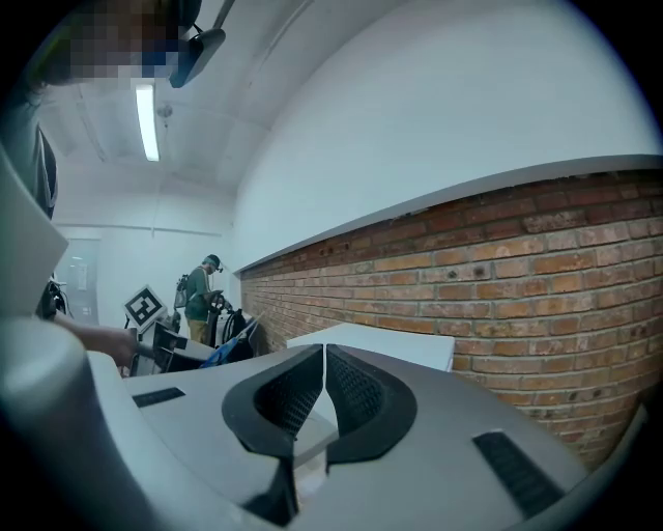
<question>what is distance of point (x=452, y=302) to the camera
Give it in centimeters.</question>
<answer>43.1 cm</answer>
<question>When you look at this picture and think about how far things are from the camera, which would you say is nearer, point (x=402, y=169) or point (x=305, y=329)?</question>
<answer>point (x=402, y=169)</answer>
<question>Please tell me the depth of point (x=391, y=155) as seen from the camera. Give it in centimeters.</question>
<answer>45.8 cm</answer>
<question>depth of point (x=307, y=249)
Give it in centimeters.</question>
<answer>105.0 cm</answer>
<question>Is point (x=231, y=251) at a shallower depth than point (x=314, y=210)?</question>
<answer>no</answer>
